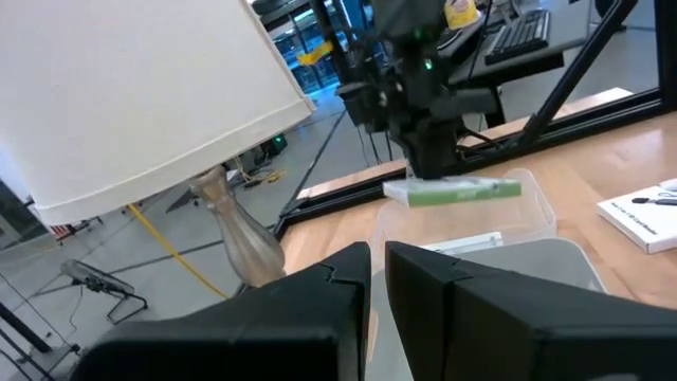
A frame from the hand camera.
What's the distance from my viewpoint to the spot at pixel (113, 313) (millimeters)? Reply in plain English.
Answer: From the viewpoint of this photo, the spot at pixel (113, 313) is 2906 mm away.
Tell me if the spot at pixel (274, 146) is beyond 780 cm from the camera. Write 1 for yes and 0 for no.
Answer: 0
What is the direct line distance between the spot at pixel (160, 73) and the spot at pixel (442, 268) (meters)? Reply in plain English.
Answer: The estimated distance from the spot at pixel (442, 268) to the spot at pixel (160, 73) is 0.236 m.
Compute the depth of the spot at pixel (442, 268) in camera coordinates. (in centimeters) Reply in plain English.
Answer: The spot at pixel (442, 268) sits 7.3 cm from the camera.
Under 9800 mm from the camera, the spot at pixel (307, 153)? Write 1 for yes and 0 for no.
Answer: 1
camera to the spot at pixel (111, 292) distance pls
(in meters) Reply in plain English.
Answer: The camera is separated from the spot at pixel (111, 292) by 2.784 m.
